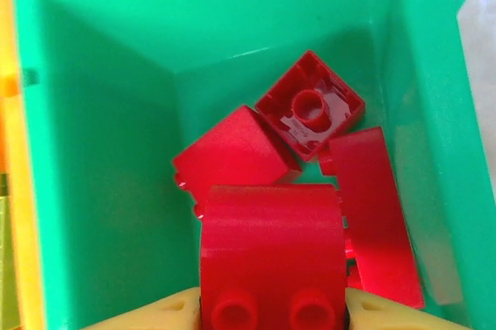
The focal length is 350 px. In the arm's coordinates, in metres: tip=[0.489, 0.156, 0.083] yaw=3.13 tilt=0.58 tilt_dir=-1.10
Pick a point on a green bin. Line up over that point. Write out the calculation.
Green bin: pixel (97, 102)
Spot straight below the gripper: (274, 306)
Gap right in the picture: about -0.064 m
Gap up in the picture: about 0.062 m
Picture right, in the arm's axes = (cos(yaw), sin(yaw)) = (cos(3.13), sin(3.13)) = (-1.000, 0.012)
Picture up, in the arm's axes = (-sin(yaw), cos(yaw)) = (-0.012, -1.000)
Move = gap right * picture right + gap up * picture up = -0.064 * (-1.000, 0.012) + 0.062 * (-0.012, -1.000) = (0.063, -0.063) m
Goal = tip + move = (0.489, 0.156) + (0.063, -0.063) = (0.552, 0.093) m
Distance to move = sqrt(0.063^2 + (-0.063)^2) = 0.089 m
Lined up to begin with (within 0.02 m)? 0.089 >= 0.02, so no
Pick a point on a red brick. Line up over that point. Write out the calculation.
Red brick: pixel (270, 261)
Spot straight below the gripper: (274, 306)
Gap right in the picture: about 0.006 m
Gap up in the picture: about 0.016 m
Picture right, in the arm's axes = (cos(yaw), sin(yaw)) = (cos(3.13), sin(3.13)) = (-1.000, 0.012)
Picture up, in the arm's axes = (-sin(yaw), cos(yaw)) = (-0.012, -1.000)
Move = gap right * picture right + gap up * picture up = 0.006 * (-1.000, 0.012) + 0.016 * (-0.012, -1.000) = (-0.006, -0.016) m
Goal = tip + move = (0.489, 0.156) + (-0.006, -0.016) = (0.483, 0.140) m
Distance to move = sqrt((-0.006)^2 + (-0.016)^2) = 0.017 m
Lined up to begin with (within 0.02 m)? 0.017 < 0.02, so yes
